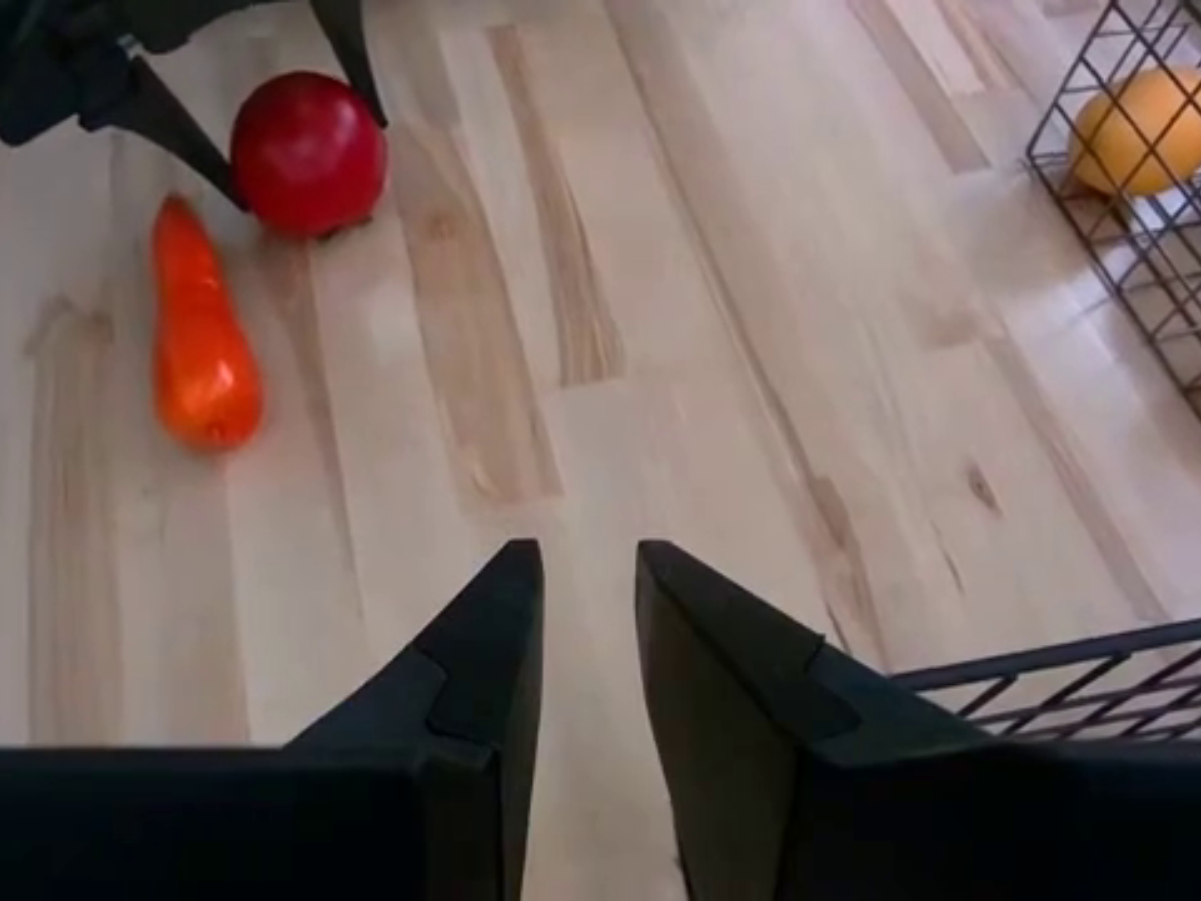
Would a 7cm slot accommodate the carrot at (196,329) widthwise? yes
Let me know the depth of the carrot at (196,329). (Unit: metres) 0.321
